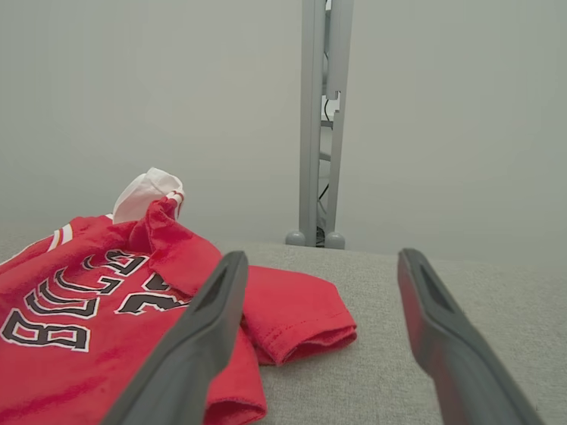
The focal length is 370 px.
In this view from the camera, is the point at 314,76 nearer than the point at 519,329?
No

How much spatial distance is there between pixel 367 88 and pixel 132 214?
410 mm

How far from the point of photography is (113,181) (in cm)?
72.6

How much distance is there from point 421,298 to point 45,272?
0.998ft

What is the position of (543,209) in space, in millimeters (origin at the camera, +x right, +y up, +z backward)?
(457, 6, -616)

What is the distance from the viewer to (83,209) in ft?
2.476

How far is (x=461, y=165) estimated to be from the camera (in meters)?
0.617

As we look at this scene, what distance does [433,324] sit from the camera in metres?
0.072

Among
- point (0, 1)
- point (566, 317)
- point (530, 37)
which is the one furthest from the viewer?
point (0, 1)

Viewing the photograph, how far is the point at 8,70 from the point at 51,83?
7.5cm

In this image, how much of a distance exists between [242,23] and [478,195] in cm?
48.3

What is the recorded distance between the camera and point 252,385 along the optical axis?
19.7 cm

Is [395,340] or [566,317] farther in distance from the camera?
[566,317]

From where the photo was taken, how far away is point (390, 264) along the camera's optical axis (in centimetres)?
39.7

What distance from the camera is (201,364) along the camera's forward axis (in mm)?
76

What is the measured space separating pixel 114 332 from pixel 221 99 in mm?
467

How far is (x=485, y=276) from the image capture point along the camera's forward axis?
36.5 cm

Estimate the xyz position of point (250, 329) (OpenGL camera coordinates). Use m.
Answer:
(-0.021, -0.075, -0.236)

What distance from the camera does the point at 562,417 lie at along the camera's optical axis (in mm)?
205

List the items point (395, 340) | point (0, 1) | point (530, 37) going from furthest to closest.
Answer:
point (0, 1)
point (530, 37)
point (395, 340)

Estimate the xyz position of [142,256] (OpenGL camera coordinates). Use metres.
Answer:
(-0.133, -0.042, -0.364)

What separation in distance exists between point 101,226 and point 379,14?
48.2 cm

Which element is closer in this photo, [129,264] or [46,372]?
[46,372]
